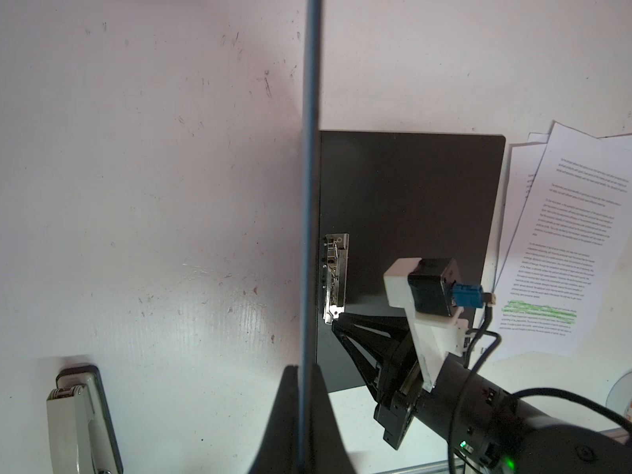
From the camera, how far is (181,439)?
315 millimetres

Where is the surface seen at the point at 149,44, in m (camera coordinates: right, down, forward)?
(-0.143, -0.154, 0.213)

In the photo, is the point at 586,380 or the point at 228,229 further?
the point at 586,380

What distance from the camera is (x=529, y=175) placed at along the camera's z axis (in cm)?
36.6

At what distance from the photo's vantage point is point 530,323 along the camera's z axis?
0.438 meters

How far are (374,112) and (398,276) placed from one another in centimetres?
17.1

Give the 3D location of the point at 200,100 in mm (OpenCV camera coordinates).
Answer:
(-107, -118, 234)

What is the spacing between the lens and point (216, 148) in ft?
0.813

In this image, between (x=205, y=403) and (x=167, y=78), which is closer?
(x=167, y=78)

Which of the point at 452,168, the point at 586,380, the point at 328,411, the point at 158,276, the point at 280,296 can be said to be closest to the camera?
the point at 328,411

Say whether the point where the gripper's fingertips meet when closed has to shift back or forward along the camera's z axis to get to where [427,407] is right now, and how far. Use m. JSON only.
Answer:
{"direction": "forward", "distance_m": 0.126}

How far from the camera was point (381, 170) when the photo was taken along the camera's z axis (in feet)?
0.989

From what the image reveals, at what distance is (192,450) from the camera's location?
0.322m

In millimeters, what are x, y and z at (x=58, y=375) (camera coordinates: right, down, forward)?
(-264, 132, 251)

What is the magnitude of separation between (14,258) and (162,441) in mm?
247

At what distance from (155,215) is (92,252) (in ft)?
0.222

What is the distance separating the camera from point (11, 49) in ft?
0.614

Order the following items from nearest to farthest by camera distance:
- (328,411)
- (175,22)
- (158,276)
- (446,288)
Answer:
(328,411) < (446,288) < (175,22) < (158,276)

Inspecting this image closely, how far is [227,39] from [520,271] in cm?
45.7

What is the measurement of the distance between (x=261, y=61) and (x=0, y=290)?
0.315 metres

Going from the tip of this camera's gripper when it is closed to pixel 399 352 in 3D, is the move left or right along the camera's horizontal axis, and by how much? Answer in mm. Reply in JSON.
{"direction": "right", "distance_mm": 79}

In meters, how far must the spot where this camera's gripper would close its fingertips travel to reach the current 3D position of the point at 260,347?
0.239

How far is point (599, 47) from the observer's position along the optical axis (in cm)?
35.0

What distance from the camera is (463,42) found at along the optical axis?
0.972 feet

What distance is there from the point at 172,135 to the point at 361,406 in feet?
1.306

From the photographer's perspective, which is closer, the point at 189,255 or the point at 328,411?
the point at 328,411

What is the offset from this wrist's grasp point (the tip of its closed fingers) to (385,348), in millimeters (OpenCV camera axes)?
(69, 43, 147)
